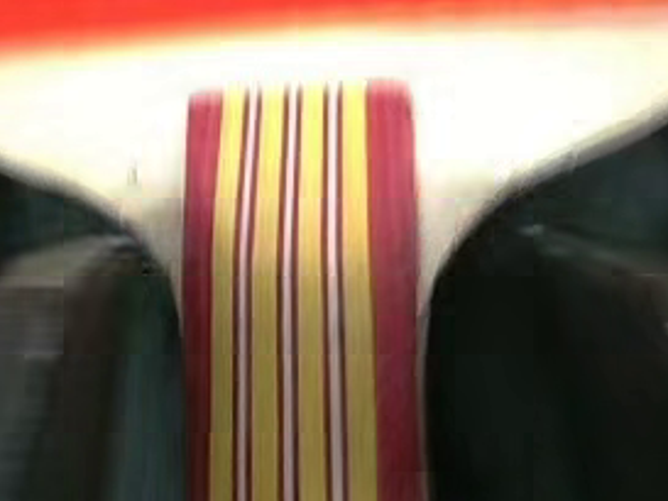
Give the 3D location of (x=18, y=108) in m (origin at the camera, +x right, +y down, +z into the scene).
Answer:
(-0.035, -0.016, 0.104)

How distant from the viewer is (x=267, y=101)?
105mm

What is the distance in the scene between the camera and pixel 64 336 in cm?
7.4

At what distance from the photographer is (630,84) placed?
106 millimetres

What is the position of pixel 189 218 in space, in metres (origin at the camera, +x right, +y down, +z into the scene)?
(-0.015, -0.003, 0.101)

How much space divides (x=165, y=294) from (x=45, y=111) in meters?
0.025

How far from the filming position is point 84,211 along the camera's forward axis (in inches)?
4.08

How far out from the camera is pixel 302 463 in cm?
9.7

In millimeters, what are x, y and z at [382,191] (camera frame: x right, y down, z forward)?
(5, -6, 103)

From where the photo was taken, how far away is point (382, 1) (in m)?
0.108

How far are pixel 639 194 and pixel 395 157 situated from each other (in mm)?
27

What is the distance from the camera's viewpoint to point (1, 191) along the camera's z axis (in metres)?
0.106

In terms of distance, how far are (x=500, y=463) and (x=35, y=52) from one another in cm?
6.6

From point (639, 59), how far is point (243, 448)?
0.058 metres

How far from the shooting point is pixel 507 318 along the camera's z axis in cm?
10.0

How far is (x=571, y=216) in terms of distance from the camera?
4.27 inches

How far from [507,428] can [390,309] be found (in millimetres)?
16

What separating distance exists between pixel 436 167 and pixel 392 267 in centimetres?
1.2
